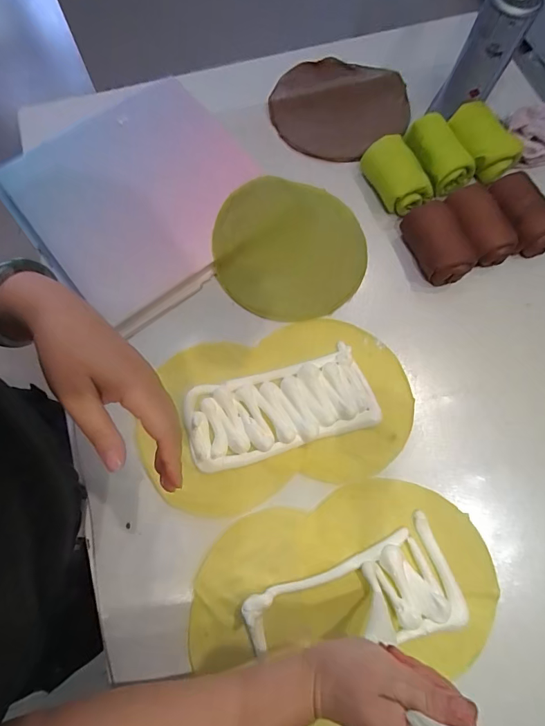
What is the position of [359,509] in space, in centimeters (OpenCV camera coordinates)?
(9.6, 16.3, 44.6)

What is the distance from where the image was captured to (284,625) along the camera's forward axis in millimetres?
410

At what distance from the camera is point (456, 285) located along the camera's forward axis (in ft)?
1.78

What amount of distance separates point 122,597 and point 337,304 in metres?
0.42

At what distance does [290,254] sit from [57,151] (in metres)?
0.37

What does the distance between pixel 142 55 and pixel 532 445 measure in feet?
4.80

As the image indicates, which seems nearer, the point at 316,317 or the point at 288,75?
the point at 316,317

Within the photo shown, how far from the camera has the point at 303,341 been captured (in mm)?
514

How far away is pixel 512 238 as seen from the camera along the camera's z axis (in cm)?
50.6

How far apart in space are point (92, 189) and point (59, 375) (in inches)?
14.83

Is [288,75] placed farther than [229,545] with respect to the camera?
Yes

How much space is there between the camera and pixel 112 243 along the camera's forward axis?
547mm

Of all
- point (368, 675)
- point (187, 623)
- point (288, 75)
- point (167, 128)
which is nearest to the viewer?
point (368, 675)

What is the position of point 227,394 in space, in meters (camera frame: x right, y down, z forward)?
(-0.053, 0.037, 0.475)

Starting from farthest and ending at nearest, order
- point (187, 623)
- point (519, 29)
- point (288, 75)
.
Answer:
point (288, 75), point (519, 29), point (187, 623)

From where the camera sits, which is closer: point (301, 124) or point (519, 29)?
point (519, 29)

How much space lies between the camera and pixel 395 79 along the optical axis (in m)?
0.64

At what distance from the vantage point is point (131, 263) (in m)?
0.55

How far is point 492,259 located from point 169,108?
0.52 m

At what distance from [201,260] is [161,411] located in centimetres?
29.4

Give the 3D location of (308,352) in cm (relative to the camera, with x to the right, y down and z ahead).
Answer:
(4.6, -1.3, 50.9)

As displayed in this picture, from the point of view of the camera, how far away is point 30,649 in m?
0.27

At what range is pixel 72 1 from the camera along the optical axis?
3.720ft
